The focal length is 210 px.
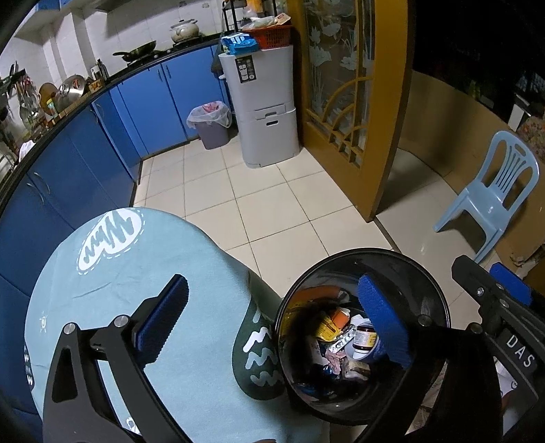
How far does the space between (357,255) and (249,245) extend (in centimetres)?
72.2

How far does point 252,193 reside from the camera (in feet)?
3.752

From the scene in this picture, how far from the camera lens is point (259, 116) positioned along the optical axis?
3.386ft

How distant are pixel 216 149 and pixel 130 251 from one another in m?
1.368

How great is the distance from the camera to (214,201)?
3.740ft

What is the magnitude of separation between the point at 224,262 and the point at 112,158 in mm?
1344

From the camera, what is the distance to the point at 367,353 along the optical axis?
1.017ft

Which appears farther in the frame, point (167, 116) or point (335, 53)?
point (167, 116)

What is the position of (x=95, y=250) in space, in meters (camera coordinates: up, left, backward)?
(-0.049, 0.298, -0.265)

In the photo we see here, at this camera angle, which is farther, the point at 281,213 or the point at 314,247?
the point at 281,213

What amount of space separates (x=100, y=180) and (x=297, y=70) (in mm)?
1235

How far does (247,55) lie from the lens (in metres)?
0.734

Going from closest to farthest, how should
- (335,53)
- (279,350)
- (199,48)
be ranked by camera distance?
(279,350) < (335,53) < (199,48)

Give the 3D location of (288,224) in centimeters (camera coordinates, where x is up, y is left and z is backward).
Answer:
(-1.3, -7.2, -99.1)

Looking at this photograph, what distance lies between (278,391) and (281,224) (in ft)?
2.823

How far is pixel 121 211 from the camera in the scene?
31.1 centimetres

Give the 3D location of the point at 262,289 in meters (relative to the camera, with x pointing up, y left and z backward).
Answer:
(-0.097, 0.014, -0.291)

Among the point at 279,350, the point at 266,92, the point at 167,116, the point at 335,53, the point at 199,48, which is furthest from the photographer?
the point at 167,116

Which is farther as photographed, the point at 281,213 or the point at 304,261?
the point at 281,213

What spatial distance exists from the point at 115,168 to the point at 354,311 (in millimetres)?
1461

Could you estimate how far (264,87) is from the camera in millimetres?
907

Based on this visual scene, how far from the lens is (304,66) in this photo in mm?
878

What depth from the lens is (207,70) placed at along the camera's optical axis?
119.4 cm
